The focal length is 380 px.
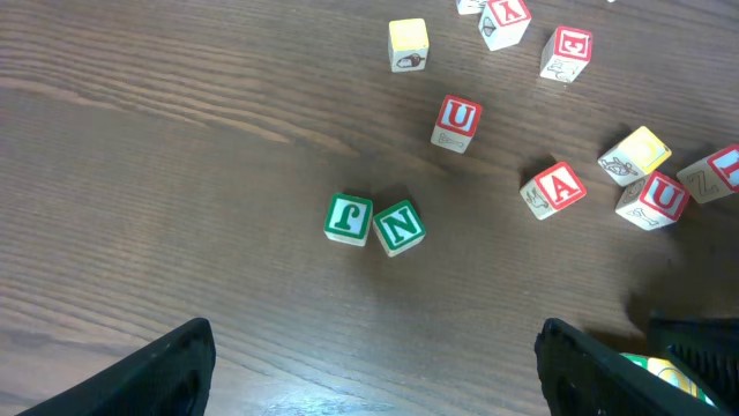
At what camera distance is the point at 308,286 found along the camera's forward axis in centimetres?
28.7

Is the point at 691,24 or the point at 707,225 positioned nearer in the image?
the point at 707,225

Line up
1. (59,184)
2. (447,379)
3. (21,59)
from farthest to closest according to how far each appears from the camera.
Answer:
1. (21,59)
2. (59,184)
3. (447,379)

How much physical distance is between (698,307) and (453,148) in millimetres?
220

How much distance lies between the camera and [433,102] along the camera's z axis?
1.077 feet

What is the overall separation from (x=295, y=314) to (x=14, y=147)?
28.7 centimetres

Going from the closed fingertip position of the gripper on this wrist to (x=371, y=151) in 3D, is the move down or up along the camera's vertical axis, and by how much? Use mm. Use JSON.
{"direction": "up", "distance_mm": 81}

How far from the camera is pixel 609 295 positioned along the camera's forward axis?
28.3 centimetres

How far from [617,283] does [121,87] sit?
44.9 centimetres

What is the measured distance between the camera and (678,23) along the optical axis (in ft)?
1.14

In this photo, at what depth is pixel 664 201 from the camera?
0.27 metres

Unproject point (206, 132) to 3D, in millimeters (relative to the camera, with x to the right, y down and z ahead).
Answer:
(-143, -66, 323)

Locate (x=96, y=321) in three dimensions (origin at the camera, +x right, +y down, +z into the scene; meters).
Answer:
(-0.209, 0.086, 0.282)

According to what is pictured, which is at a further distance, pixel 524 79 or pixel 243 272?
pixel 524 79

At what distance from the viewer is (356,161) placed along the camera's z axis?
31.4cm

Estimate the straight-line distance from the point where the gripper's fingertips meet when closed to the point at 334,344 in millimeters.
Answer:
194

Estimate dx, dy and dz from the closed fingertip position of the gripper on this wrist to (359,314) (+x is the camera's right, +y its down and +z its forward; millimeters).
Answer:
(-8, 46, 186)

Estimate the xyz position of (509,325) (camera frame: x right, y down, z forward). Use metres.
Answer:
(0.102, 0.086, 0.278)

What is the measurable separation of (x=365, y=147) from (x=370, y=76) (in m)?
0.07

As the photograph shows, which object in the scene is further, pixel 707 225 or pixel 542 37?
pixel 542 37

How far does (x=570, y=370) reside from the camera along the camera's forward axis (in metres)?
0.08

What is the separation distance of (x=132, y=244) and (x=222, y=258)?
0.246ft

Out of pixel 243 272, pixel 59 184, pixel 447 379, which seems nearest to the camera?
pixel 447 379

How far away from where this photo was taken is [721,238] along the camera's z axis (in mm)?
293

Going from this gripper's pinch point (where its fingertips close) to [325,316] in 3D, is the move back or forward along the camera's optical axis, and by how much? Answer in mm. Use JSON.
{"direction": "forward", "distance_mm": 186}

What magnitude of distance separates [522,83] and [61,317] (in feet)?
1.38

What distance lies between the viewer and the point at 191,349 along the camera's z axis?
85 millimetres
